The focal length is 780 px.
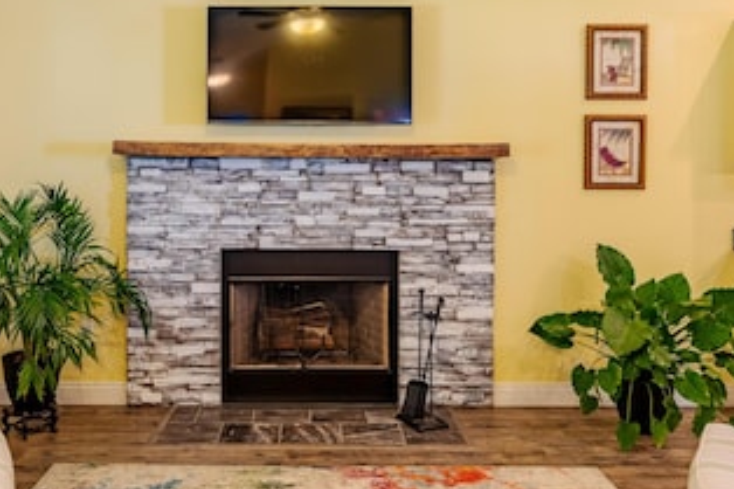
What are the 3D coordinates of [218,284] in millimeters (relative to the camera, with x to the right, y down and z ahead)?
(-833, 214, 4297)

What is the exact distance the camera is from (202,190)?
13.9 feet

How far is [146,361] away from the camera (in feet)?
14.1

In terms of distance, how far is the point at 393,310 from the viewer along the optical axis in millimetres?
4433

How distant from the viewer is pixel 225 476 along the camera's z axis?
338 centimetres

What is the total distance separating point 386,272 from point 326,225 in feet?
1.42

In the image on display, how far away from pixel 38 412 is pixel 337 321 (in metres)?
1.68

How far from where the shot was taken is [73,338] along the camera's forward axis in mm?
3918

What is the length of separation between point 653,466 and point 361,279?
1673 millimetres

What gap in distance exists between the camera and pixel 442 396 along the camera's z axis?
4457mm

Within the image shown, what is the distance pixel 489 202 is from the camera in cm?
438

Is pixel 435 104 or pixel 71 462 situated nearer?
pixel 71 462

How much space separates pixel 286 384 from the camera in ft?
14.5

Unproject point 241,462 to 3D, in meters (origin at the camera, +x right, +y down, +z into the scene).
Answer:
(-0.57, 0.97, 3.56)

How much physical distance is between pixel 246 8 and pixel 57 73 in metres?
1.13

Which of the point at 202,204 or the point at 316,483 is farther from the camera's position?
the point at 202,204

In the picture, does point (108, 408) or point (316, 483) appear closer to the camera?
point (316, 483)

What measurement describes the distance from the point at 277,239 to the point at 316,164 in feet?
1.54

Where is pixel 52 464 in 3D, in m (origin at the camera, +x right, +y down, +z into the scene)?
(-1.40, 0.97, 3.44)

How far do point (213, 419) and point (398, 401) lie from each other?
1.02 meters

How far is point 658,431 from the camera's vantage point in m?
3.83
